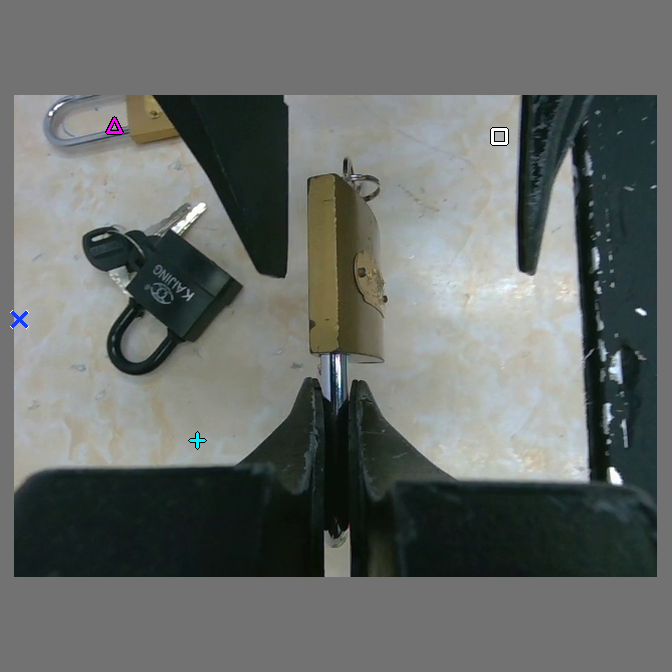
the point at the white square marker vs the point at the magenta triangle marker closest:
The point at the white square marker.
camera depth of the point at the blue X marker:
11.7 in.
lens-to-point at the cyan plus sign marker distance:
10.3 in.
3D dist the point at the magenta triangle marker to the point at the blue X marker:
6.2 in.
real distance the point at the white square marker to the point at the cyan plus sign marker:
10.7 in.
